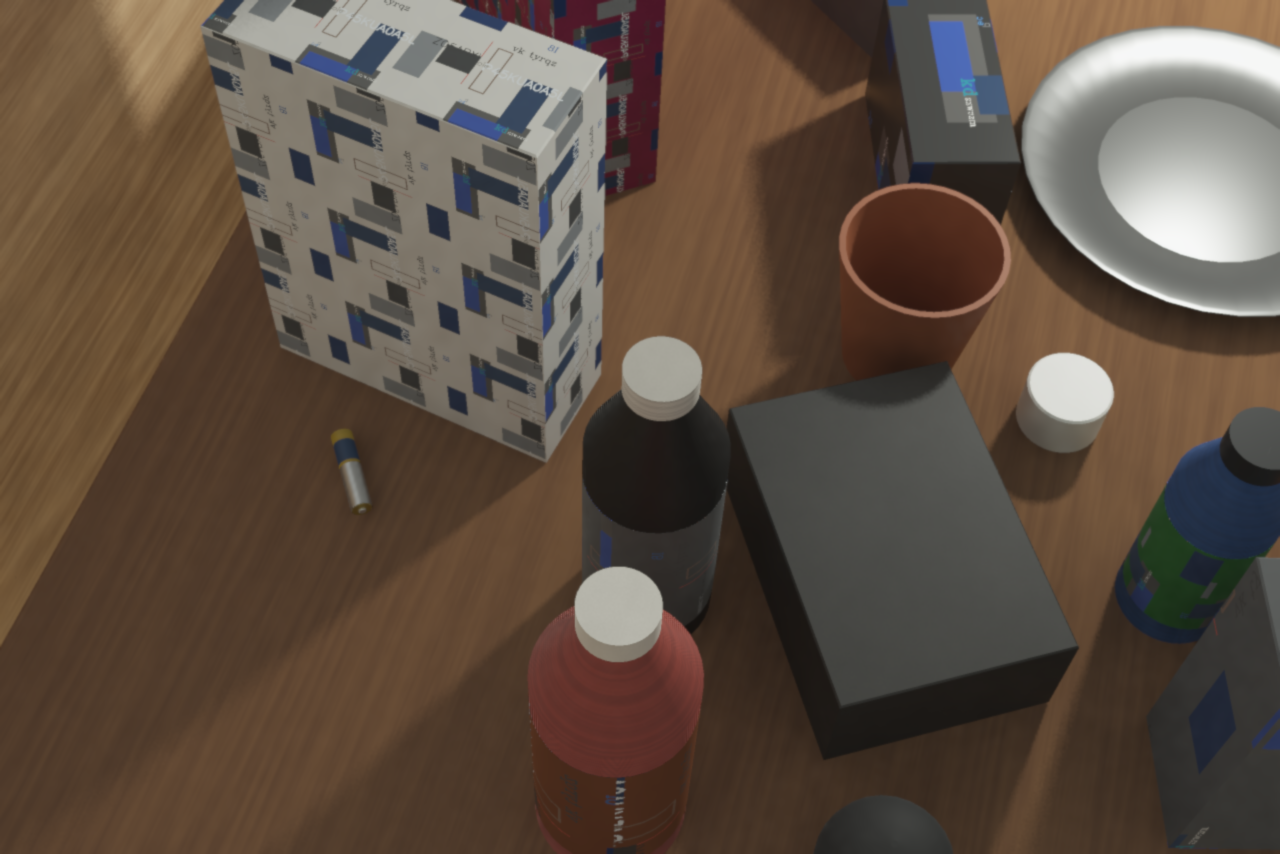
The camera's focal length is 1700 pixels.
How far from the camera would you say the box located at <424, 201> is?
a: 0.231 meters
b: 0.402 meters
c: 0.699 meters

c: 0.699 meters

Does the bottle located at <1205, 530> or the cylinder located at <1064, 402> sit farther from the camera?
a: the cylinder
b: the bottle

a: the cylinder

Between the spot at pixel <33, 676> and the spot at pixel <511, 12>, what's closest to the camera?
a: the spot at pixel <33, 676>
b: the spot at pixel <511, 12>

a: the spot at pixel <33, 676>

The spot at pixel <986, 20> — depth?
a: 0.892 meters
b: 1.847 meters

a: 0.892 meters

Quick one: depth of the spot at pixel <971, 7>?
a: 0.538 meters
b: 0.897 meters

b: 0.897 meters

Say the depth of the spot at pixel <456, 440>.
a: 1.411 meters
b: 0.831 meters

b: 0.831 meters

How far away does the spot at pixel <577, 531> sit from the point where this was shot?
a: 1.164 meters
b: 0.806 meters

b: 0.806 meters

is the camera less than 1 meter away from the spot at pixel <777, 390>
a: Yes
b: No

a: Yes

